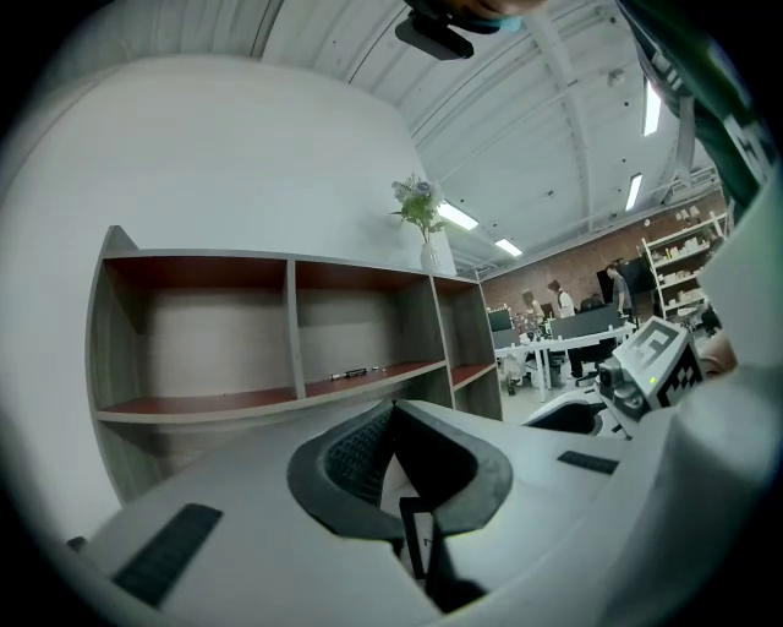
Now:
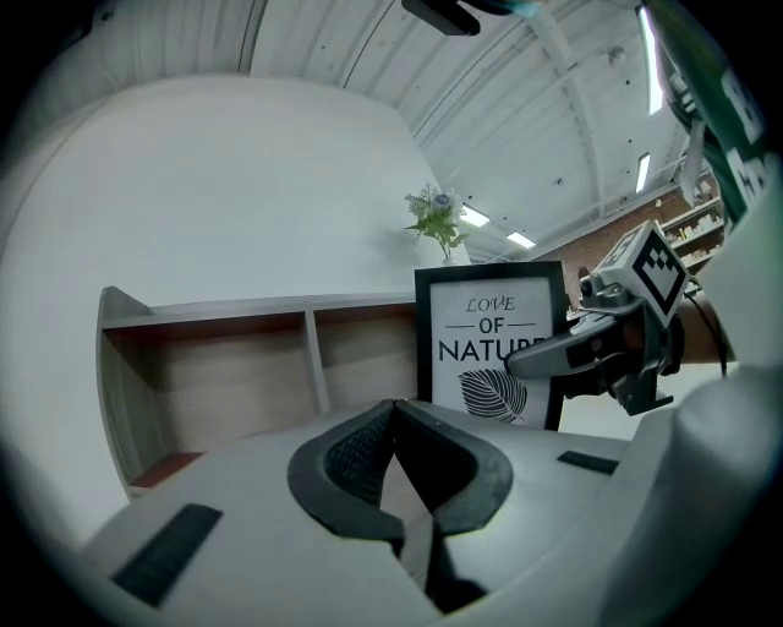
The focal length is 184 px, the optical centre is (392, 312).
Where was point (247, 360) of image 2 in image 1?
[229, 311]
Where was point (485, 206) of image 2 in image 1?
[475, 211]
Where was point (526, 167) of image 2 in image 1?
[518, 176]
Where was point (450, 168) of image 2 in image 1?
[444, 171]
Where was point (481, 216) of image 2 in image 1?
[471, 219]
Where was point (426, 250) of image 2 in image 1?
[408, 236]
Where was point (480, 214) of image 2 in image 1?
[470, 218]
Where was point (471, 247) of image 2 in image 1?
[459, 250]
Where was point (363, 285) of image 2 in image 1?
[346, 258]
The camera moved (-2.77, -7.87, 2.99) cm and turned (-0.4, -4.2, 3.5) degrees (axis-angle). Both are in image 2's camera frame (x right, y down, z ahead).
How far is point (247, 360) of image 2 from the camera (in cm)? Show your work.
Same point in image 1: (229, 311)
Lens distortion: too large to triangulate
Depth by eye ~ 30.0 cm
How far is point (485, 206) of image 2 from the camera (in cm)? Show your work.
Same point in image 1: (475, 211)
Lens distortion: too large to triangulate
Depth by eye ~ 261.4 cm
